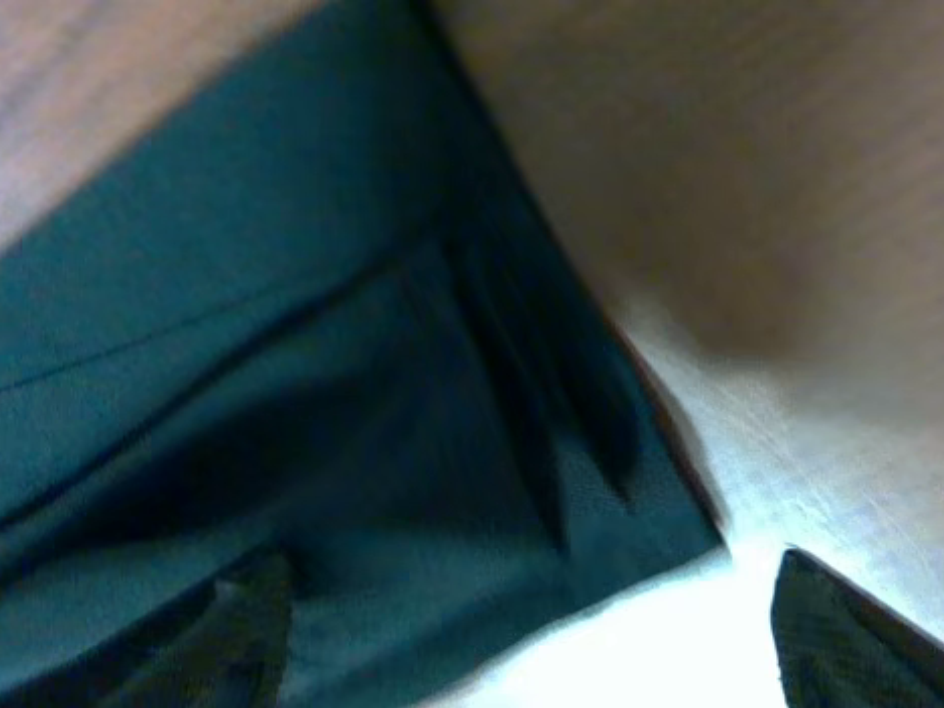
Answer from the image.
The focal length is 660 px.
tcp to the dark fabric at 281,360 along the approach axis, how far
5.8 centimeters

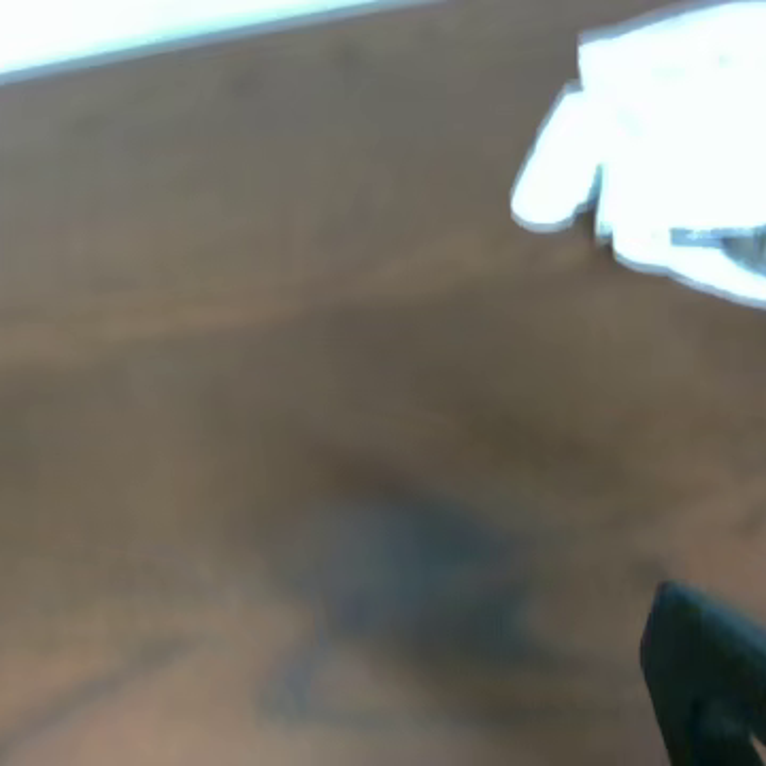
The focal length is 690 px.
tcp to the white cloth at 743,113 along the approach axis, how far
33.9 centimeters

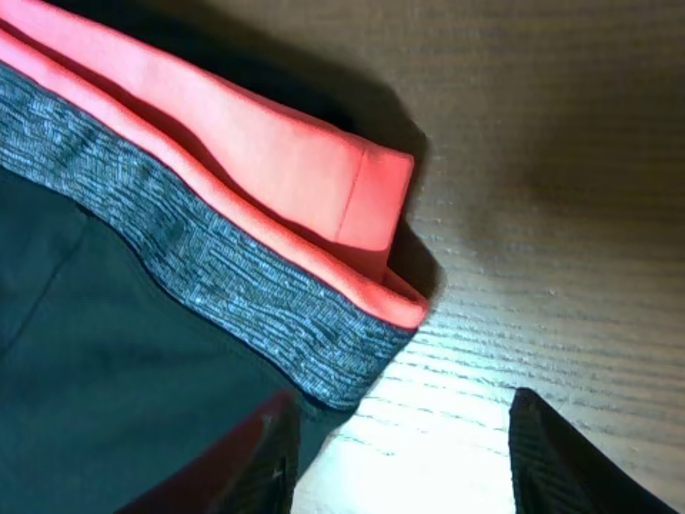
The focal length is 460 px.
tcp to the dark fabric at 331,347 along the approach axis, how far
4.8 centimeters

